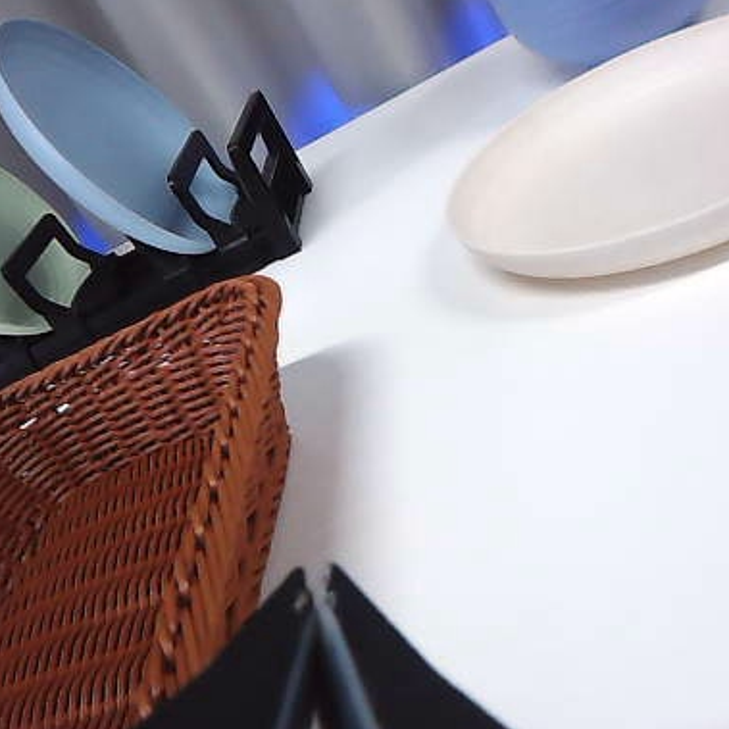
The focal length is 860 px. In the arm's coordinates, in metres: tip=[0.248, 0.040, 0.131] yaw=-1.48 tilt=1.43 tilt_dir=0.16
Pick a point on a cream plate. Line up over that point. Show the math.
Cream plate: pixel (687, 133)
Going straight down, the gripper lands: below the image
Offset right in the image: about 0.163 m
Offset up in the image: about 0.338 m
Image right, in the arm's axes = (cos(yaw), sin(yaw)) = (cos(-1.48), sin(-1.48)) = (0.091, -0.996)
Image up, in the arm's axes = (-sin(yaw), cos(yaw)) = (0.996, 0.091)
Move = offset right * image right + offset up * image up = 0.163 * (0.091, -0.996) + 0.338 * (0.996, 0.091) = (0.351, -0.132) m
Goal = tip + move = (0.248, 0.040) + (0.351, -0.132) = (0.599, -0.092) m
Length of the move = sqrt(0.351^2 + (-0.132)^2) = 0.375 m
Lined up before moving (within 0.02 m)? 0.375 >= 0.02, so no
